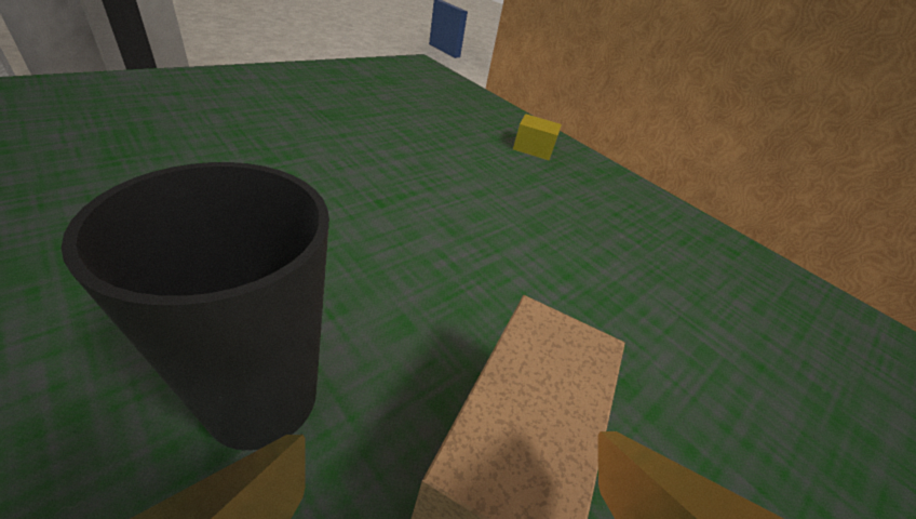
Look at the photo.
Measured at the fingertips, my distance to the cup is 12.1 centimetres.
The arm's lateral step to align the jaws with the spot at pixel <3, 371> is 20.0 centimetres left.
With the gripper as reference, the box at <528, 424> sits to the right.
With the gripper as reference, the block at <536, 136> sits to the right.
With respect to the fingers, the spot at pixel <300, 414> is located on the left.
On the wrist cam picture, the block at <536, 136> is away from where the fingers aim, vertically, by 18.7 centimetres up.
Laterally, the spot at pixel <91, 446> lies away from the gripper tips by 14.7 centimetres left.
